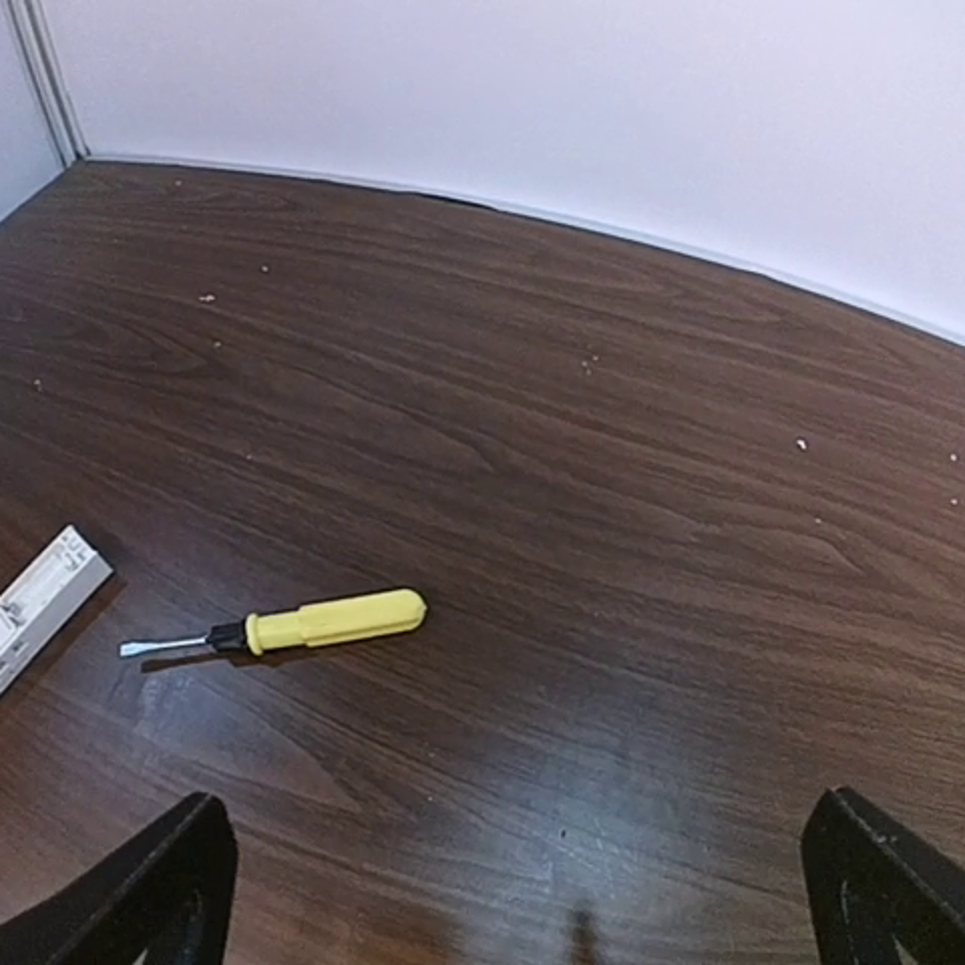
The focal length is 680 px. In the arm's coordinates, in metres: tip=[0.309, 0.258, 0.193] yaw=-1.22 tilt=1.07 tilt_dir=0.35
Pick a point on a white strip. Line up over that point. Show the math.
White strip: at (69, 571)
Going straight down, the gripper lands at: (521, 898)
Error right in the picture ≈ -0.228 m
Error up in the picture ≈ 0.131 m
Picture right, in the arm's axes = (cos(yaw), sin(yaw)) = (cos(-1.22), sin(-1.22)) = (0.344, -0.939)
Picture up, in the arm's axes = (-sin(yaw), cos(yaw)) = (0.939, 0.344)
Move = error right × picture right + error up × picture up = -0.228 × (0.344, -0.939) + 0.131 × (0.939, 0.344) = (0.045, 0.259) m
New position = tip + move = (0.309, 0.258) + (0.045, 0.259) = (0.354, 0.517) m
Distance to move = √(0.045² + 0.259²) = 0.263 m
Lined up already (within 0.02 m)? 0.263 ≥ 0.02, so no
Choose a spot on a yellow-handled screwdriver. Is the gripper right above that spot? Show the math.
Yellow-handled screwdriver: at (320, 624)
Going straight down, the gripper lands at: (521, 898)
Error right in the picture ≈ -0.089 m
Error up in the picture ≈ 0.116 m
Picture right, in the arm's axes = (cos(yaw), sin(yaw)) = (cos(-1.22), sin(-1.22)) = (0.344, -0.939)
Picture up, in the arm's axes = (-sin(yaw), cos(yaw)) = (0.939, 0.344)
Move = error right × picture right + error up × picture up = -0.089 × (0.344, -0.939) + 0.116 × (0.939, 0.344) = (0.078, 0.123) m
New position = tip + move = (0.309, 0.258) + (0.078, 0.123) = (0.387, 0.381) m
Distance to move = √(0.078² + 0.123²) = 0.146 m
Lined up (within 0.02 m)? 0.146 ≥ 0.02, so no
